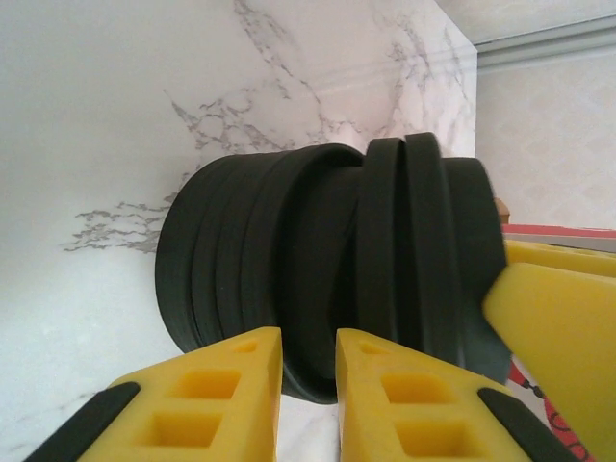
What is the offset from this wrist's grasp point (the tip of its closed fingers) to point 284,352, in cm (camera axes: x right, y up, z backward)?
(-0.7, -0.3, -0.5)

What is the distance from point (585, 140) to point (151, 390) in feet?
2.128

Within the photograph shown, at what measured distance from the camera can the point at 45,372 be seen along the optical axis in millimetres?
100

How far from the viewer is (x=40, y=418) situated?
100 millimetres

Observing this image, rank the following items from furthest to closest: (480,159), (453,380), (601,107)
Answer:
(480,159) → (601,107) → (453,380)

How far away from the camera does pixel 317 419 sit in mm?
219

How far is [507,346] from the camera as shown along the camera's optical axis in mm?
82

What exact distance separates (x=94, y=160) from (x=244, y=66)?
0.076m

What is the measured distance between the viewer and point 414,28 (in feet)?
1.033

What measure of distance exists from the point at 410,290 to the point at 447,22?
404 millimetres

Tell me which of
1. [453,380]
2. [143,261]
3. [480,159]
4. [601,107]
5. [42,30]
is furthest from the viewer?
[480,159]

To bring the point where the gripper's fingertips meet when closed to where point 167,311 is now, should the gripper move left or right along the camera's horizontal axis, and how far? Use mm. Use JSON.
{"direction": "left", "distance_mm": 47}

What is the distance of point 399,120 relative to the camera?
0.979 ft

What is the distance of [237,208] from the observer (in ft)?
0.374

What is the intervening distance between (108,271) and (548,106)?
2.074ft

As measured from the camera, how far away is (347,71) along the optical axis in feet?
0.742

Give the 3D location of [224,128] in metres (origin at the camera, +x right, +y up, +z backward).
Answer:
(-0.032, 0.040, -0.148)

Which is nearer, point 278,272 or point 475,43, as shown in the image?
point 278,272

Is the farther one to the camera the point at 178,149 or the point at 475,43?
the point at 475,43

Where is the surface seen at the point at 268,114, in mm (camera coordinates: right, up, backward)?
(-17, 52, -169)

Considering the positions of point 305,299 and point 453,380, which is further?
point 305,299

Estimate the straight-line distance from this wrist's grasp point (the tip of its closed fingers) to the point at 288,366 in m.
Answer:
0.010

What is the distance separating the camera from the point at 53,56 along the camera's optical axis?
0.097m

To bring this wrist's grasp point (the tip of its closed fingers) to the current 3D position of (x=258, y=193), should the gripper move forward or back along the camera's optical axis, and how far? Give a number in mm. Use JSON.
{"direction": "forward", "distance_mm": 18}

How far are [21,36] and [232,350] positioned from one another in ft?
0.301

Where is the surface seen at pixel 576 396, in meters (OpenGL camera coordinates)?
(0.050, -0.031, -0.070)
